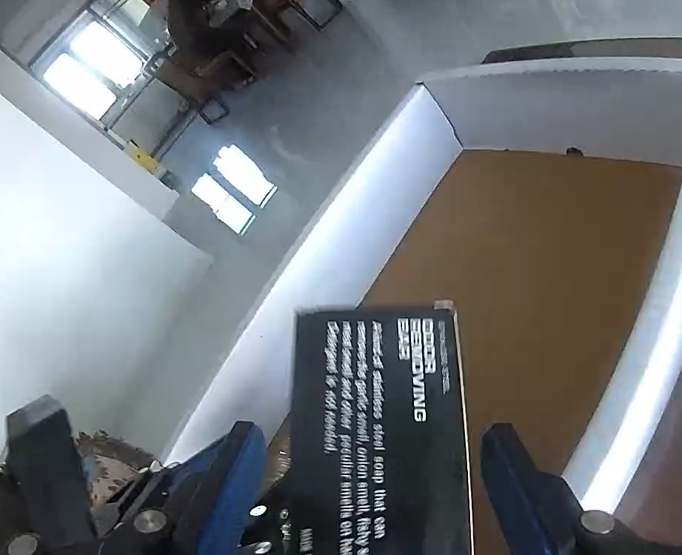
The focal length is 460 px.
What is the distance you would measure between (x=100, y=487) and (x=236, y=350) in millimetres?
1120

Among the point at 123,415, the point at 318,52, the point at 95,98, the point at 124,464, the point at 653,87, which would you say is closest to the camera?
the point at 653,87

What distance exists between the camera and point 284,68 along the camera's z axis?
3622 mm

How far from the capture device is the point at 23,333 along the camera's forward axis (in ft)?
6.11

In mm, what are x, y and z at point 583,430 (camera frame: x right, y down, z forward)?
(150, 93, 242)

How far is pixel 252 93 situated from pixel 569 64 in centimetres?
385.7

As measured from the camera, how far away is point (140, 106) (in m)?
4.13

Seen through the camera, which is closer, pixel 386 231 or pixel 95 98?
pixel 386 231

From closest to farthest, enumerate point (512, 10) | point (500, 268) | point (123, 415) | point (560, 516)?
point (560, 516), point (500, 268), point (512, 10), point (123, 415)

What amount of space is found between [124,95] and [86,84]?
0.53m

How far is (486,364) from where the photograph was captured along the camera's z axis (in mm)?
317

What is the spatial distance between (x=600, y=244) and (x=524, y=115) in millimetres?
136

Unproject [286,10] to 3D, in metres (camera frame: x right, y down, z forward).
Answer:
(-0.546, -2.520, 3.728)

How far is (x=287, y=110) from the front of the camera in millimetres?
2966

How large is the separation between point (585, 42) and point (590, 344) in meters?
0.43

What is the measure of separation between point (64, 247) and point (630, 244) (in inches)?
88.64

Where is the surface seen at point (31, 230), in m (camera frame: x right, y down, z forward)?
(-1.464, -0.252, 1.779)

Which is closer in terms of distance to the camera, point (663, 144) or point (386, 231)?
point (663, 144)

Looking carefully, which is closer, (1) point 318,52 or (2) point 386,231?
(2) point 386,231

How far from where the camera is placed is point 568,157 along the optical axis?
1.222 ft

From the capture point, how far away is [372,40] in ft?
9.12

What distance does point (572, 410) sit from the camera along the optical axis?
253 millimetres

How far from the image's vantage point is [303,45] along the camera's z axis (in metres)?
3.73
